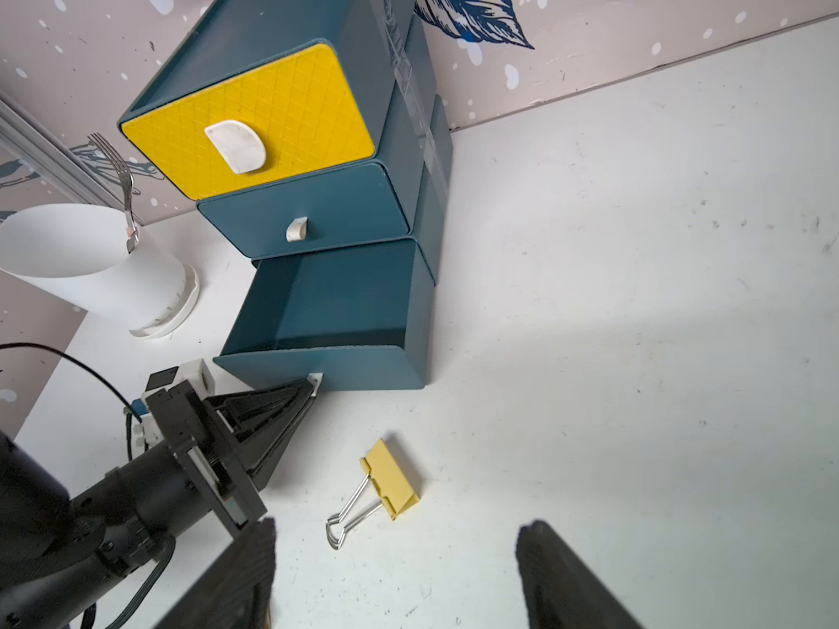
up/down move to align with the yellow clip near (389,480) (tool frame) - 0.140 m down
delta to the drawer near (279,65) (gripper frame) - 0.070 m to the left / 0.119 m up / 0.199 m forward
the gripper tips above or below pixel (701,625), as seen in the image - above
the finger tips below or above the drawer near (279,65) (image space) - below
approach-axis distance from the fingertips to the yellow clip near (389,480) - 0.145 m
